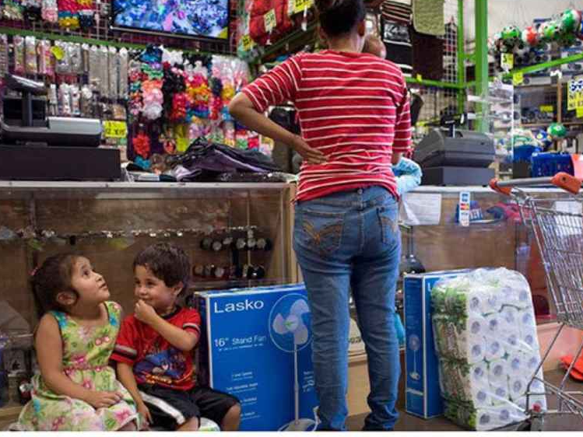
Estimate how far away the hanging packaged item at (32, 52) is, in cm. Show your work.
Opposite edges: (30, 36), (32, 73)
Actual size ≈ 26.9 cm
Size in the image = sqrt((32 - 30)^2 + (73 - 36)^2) = 37 px
Focal length ≈ 600 px
Depth = focal length * actual size / size in the image = 600 * 26.9 / 37 = 436.2 cm
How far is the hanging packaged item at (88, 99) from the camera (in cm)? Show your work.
Opposite edges: (87, 84), (87, 117)
Actual size ≈ 24.7 cm
Size in the image = 117 - 84 = 33 px
Depth = focal length * actual size / size in the image = 600 * 24.7 / 33 = 449.1 cm
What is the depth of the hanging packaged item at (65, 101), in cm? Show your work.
Opposite edges: (64, 83), (65, 115)
Actual size ≈ 24.1 cm
Size in the image = sqrt((65 - 64)^2 + (115 - 83)^2) = 32 px
Depth = focal length * actual size / size in the image = 600 * 24.1 / 32 = 451.9 cm
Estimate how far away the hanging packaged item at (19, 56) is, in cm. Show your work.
Opposite edges: (18, 35), (20, 73)
Actual size ≈ 27.1 cm
Size in the image = sqrt((20 - 18)^2 + (73 - 35)^2) = 38 px
Depth = focal length * actual size / size in the image = 600 * 27.1 / 38 = 427.9 cm
